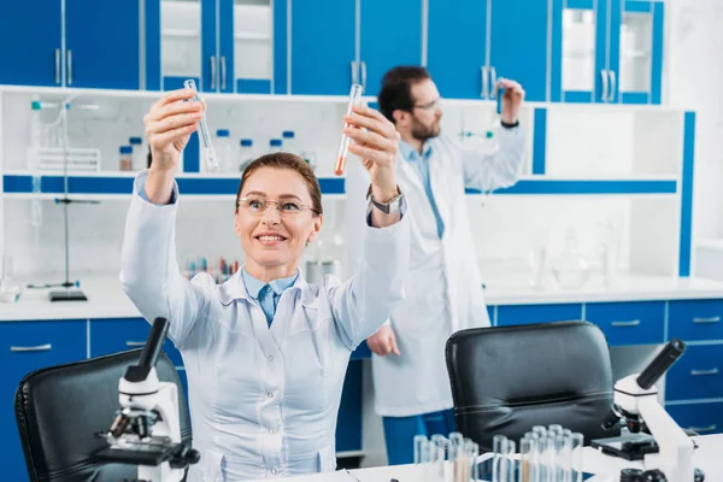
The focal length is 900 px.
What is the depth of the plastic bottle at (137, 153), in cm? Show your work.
Edge pixels: (135, 136), (142, 169)
Real size ~ 14.1 cm
Size in the image = sqrt((142 - 135)**2 + (169 - 136)**2) = 34 px
Distance = focal length * real size / size in the image = 900 * 14.1 / 34 = 373.2 cm
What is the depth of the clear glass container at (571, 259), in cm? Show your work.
Edge pixels: (566, 230), (587, 280)
Real size ~ 22.4 cm
Size in the image = sqrt((587 - 566)**2 + (280 - 230)**2) = 54 px
Distance = focal length * real size / size in the image = 900 * 22.4 / 54 = 373.3 cm
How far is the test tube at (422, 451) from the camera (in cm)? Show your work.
Edge pixels: (421, 435), (421, 464)
Real size ~ 4.7 cm
Size in the image = 464 - 435 = 29 px
Distance = focal length * real size / size in the image = 900 * 4.7 / 29 = 145.9 cm
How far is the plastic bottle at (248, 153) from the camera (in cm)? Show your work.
Edge pixels: (243, 138), (241, 172)
Real size ~ 14.4 cm
Size in the image = sqrt((243 - 241)**2 + (172 - 138)**2) = 34 px
Distance = focal length * real size / size in the image = 900 * 14.4 / 34 = 381.2 cm
